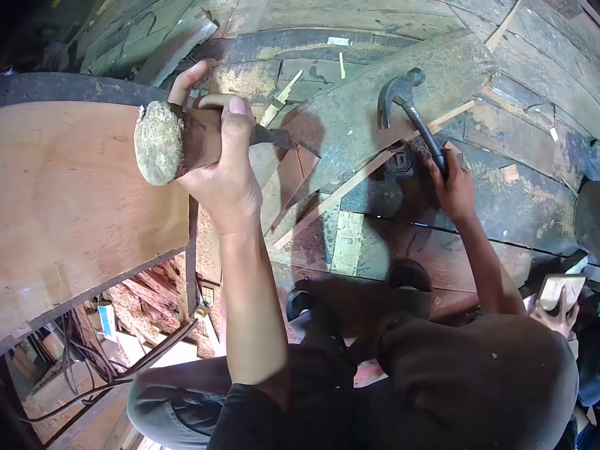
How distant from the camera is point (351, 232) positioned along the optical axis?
0.474 m

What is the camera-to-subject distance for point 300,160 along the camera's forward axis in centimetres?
36.6

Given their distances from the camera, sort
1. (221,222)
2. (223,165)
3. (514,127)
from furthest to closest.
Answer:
(514,127) → (221,222) → (223,165)

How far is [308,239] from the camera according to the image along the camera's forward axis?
50.0 cm

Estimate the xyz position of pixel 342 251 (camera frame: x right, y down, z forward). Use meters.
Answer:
(0.091, 0.056, 0.491)

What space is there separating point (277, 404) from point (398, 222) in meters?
0.395

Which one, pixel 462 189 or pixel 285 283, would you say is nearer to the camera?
pixel 462 189

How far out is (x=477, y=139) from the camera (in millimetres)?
353

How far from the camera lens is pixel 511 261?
0.382 meters

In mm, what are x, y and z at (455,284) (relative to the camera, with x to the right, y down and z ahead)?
(364, 140, 441)

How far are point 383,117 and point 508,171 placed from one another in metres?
0.335

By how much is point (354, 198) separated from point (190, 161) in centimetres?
37.6

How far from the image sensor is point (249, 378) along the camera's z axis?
0.761ft

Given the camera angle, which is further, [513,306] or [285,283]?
[285,283]

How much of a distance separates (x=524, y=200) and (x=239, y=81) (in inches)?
28.64

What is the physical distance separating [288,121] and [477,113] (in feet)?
1.293

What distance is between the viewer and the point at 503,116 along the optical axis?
31.4 cm

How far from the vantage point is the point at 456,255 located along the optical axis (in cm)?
43.0

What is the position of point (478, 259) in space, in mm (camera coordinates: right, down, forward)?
(287, 54, 289)

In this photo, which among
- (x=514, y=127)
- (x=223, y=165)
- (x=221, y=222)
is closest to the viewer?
(x=223, y=165)

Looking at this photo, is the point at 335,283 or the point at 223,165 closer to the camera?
the point at 223,165

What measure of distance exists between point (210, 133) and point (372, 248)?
1.361 feet

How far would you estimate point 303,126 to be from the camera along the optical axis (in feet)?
1.204
